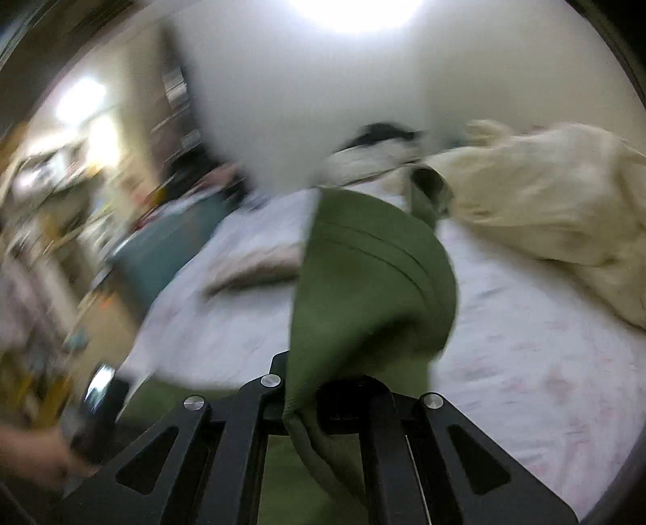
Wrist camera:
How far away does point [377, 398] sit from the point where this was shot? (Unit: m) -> 0.072
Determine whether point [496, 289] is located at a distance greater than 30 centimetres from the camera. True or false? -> True
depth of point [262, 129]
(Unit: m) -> 1.440
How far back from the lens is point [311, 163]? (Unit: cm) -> 156.5
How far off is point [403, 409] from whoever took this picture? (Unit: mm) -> 71
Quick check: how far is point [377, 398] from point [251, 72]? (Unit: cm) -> 182.8
